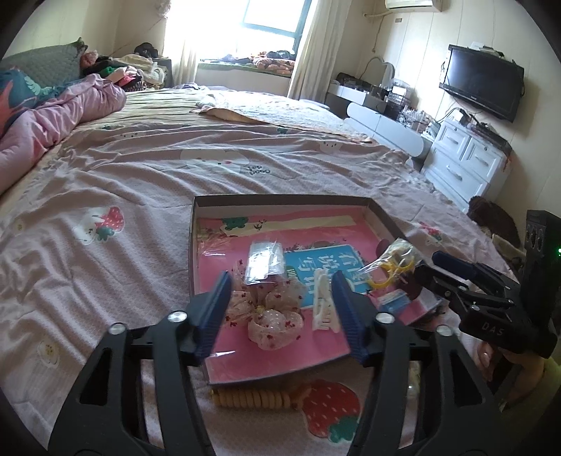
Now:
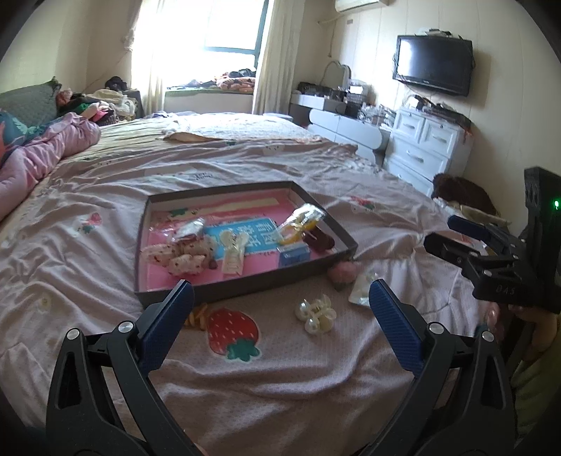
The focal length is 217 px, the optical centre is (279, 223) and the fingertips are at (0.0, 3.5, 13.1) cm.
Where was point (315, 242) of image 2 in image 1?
[404, 286]
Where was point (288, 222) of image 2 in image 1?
[380, 260]
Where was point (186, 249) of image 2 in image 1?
[269, 300]
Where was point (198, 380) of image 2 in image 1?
out of view
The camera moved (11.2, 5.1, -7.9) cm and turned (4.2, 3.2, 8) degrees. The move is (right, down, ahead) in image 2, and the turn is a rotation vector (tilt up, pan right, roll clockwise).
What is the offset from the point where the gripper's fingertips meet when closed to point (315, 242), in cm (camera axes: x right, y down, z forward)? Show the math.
Same point in image 1: (404, 286)
Lens distortion: too large to triangulate
Estimated depth ≈ 33.3 cm
Right of the camera = (x − centre x) × depth / focal length = (315 − 279) × 33.3 / 217 = 5.5 cm
Down from the camera = (y − centre y) × depth / focal length = (242 − 223) × 33.3 / 217 = 2.9 cm
Offset = (right, down, depth) − fingertips = (5.5, 2.9, 33.3) − (0.0, 3.5, 13.1) = (5.5, -0.6, 20.2) cm
Is that point where the fingertips would close? no
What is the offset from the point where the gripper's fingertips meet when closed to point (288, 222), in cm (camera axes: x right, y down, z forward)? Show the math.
Same point in image 1: (380, 260)
Lens distortion: too large to triangulate
Estimated depth ≈ 34.5 cm
Right of the camera = (x − centre x) × depth / focal length = (288 − 279) × 34.5 / 217 = 1.4 cm
Down from the camera = (y − centre y) × depth / focal length = (222 − 223) × 34.5 / 217 = -0.2 cm
Offset = (right, down, depth) − fingertips = (1.4, -0.2, 34.5) − (0.0, 3.5, 13.1) = (1.4, -3.7, 21.4) cm
Is that point where the fingertips would close? no
